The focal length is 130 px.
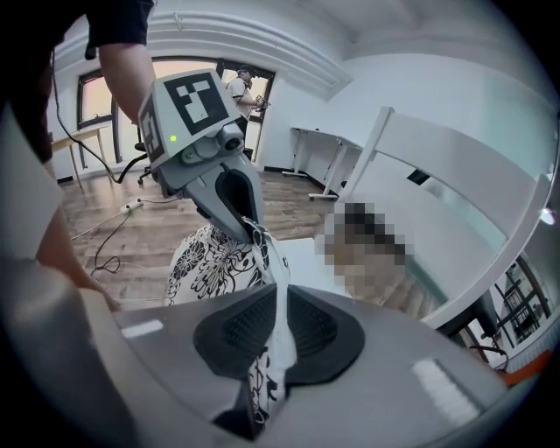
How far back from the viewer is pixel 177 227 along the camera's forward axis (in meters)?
0.862

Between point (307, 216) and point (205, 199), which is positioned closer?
point (205, 199)

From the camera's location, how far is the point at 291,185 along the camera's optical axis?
2127 millimetres

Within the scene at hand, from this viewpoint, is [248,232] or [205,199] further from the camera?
[248,232]

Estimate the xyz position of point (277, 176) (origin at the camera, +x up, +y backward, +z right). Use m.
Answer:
(0.828, -2.358, -0.070)

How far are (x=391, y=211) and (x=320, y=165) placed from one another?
2321mm

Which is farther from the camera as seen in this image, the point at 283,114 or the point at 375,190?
the point at 283,114

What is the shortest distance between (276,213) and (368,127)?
1.746m

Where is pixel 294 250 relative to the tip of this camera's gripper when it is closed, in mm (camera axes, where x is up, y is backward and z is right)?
(-36, -290, 46)

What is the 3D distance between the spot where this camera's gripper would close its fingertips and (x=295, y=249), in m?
0.298

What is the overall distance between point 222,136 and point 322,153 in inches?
98.07

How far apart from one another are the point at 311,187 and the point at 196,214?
73.03 inches

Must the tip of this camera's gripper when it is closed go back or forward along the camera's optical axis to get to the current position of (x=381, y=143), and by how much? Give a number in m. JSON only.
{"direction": "forward", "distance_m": 0.125}

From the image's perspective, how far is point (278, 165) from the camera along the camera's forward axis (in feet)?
8.046

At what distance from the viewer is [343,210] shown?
13.72 inches

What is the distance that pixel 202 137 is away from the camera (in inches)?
3.74

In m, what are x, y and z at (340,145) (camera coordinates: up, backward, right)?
(0.966, -1.476, 0.754)

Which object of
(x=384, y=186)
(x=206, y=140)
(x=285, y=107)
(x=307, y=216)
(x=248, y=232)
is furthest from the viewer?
(x=285, y=107)

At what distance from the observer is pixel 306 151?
94.22 inches

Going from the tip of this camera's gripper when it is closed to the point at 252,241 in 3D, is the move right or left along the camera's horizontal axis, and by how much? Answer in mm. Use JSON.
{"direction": "left", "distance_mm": 26}

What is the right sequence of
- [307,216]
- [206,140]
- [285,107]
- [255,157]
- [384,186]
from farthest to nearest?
[255,157] → [285,107] → [307,216] → [384,186] → [206,140]

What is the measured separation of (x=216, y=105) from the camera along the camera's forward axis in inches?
3.39

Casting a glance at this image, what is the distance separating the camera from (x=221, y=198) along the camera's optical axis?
12.3 cm

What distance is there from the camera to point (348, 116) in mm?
1631

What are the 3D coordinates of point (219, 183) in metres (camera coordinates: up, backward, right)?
(0.038, -0.124, -0.063)

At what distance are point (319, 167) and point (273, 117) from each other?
3.913 feet

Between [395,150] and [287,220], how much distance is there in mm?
1126
